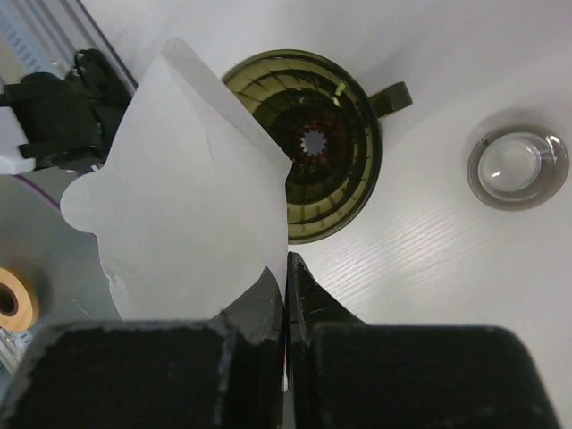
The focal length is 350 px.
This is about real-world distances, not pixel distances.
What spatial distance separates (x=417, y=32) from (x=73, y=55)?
420 millimetres

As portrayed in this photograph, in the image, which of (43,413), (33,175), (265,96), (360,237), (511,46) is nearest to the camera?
(43,413)

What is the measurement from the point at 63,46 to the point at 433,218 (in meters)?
0.506

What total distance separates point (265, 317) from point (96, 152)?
1.192ft

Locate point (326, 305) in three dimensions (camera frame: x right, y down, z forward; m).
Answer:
(0.009, 0.022, 0.086)

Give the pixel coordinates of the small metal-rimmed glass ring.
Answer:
[517,166]

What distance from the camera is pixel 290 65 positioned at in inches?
7.28

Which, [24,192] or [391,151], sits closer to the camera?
[391,151]

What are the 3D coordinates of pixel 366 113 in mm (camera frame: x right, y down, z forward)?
(39, -53, 178)

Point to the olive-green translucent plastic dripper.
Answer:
(332, 170)

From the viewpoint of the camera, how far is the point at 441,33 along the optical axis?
0.331 meters

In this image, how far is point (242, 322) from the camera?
7.5cm

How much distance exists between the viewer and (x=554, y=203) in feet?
1.121

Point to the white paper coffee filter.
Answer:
(189, 197)

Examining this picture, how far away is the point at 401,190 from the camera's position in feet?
1.248

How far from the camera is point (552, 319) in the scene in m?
0.371

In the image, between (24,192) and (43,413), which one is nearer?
(43,413)

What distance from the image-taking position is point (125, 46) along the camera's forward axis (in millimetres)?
428

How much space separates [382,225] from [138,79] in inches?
13.67

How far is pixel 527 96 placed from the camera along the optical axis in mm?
325
